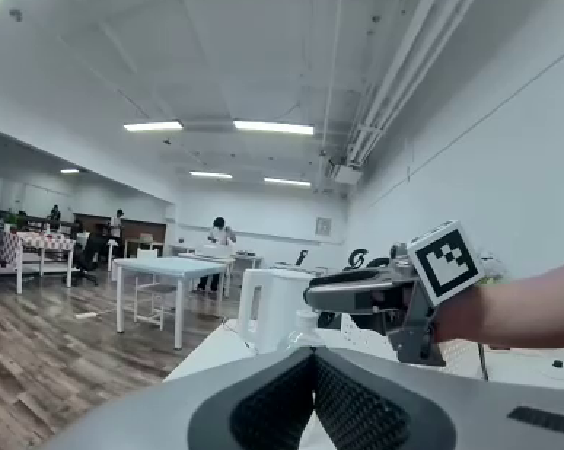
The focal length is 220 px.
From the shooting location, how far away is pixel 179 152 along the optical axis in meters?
5.742

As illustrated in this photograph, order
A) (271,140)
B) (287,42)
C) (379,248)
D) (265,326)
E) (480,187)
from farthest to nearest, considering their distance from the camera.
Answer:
(271,140), (379,248), (287,42), (480,187), (265,326)

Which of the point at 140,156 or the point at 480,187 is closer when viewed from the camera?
the point at 480,187

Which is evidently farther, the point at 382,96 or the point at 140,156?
the point at 140,156

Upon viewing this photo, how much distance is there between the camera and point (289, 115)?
4.049m

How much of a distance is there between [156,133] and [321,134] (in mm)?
3942

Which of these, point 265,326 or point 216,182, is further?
point 216,182

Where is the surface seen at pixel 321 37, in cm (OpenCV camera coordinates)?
(41.9, -237.3, 229.1)

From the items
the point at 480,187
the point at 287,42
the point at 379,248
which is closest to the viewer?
the point at 480,187

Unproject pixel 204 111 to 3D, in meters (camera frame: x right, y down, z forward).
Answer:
(-1.602, -2.313, 4.219)

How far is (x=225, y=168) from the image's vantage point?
6042 mm

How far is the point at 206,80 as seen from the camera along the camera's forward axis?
11.005 ft

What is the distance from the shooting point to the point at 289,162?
5867 mm

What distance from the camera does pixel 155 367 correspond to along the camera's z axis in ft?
4.919

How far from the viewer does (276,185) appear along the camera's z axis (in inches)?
237.48

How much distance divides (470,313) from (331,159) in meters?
4.699

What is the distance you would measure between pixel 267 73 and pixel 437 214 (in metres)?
3.100

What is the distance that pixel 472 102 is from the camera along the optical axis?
1.267 metres

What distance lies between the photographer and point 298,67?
2.876 meters

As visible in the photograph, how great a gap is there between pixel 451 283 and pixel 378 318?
11.5 centimetres

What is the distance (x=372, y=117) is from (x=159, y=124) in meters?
3.336

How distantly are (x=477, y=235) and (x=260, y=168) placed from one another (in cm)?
540.1

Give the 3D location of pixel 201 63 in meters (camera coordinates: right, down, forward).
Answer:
(-1.282, -2.486, 2.968)
